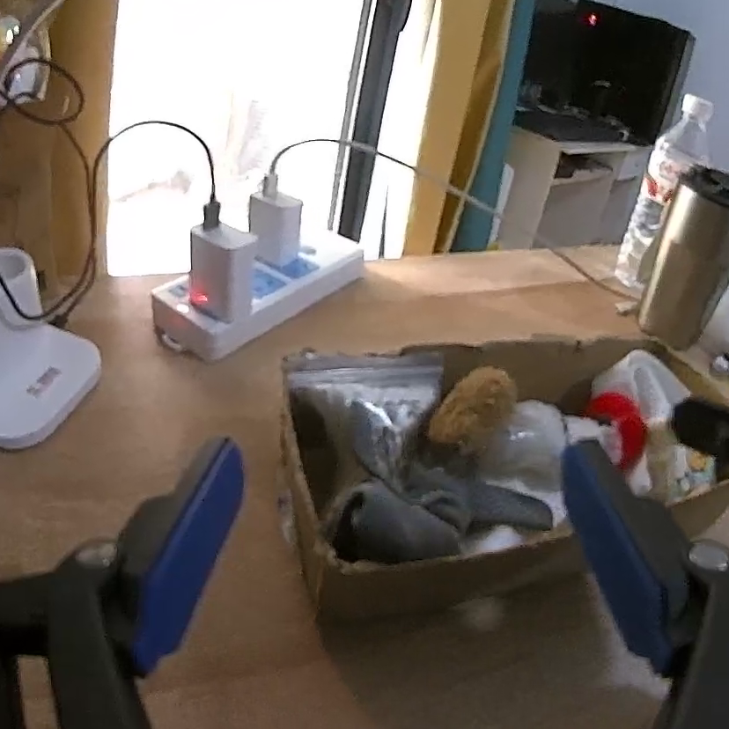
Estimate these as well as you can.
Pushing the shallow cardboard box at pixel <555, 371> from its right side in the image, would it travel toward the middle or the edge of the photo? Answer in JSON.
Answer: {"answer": "the middle"}
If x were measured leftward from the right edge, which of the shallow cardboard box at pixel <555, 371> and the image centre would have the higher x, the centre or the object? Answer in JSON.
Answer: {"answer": "the centre"}
